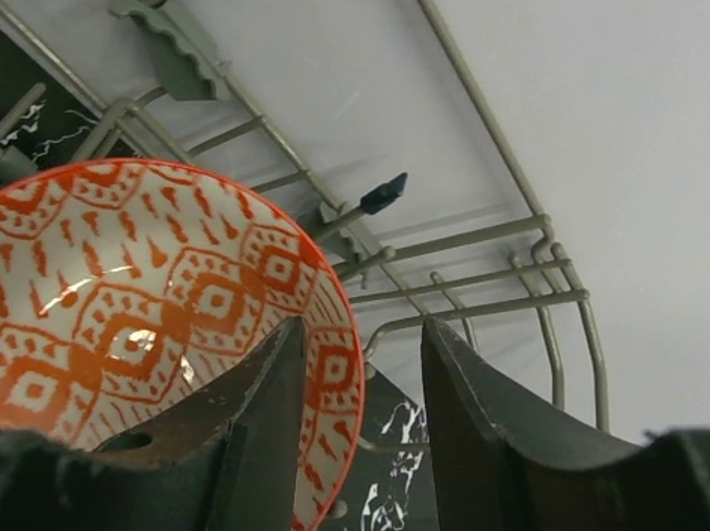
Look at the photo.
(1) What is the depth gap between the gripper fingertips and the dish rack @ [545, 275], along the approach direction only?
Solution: 83 mm forward.
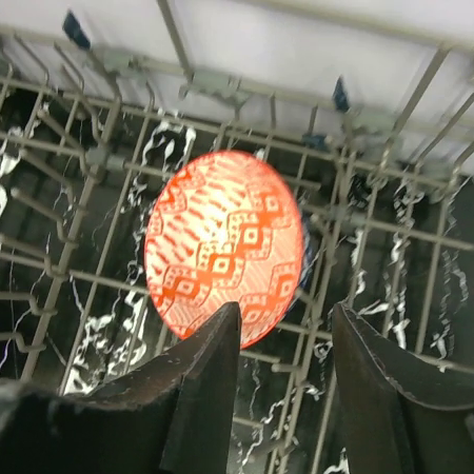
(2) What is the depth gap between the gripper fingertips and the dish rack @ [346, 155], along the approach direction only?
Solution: 187 mm forward.
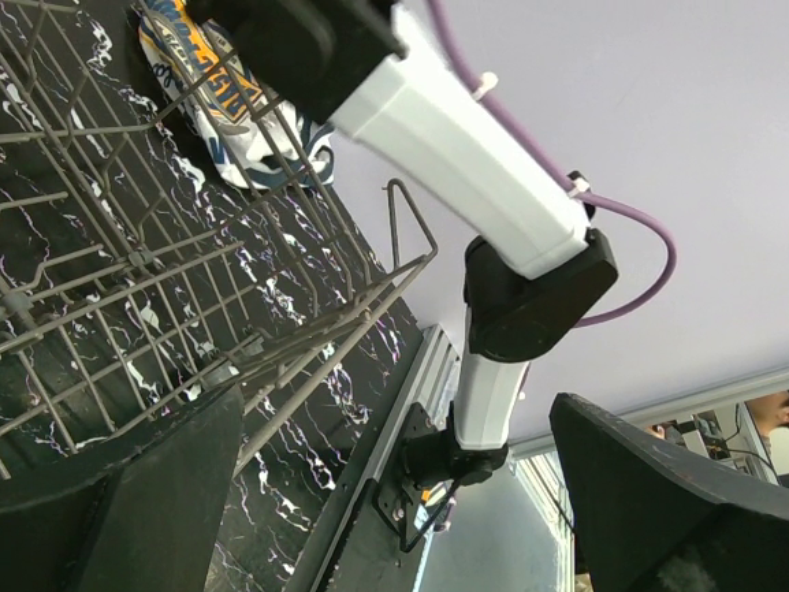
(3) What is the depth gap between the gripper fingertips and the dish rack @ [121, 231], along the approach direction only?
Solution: 281 mm forward.
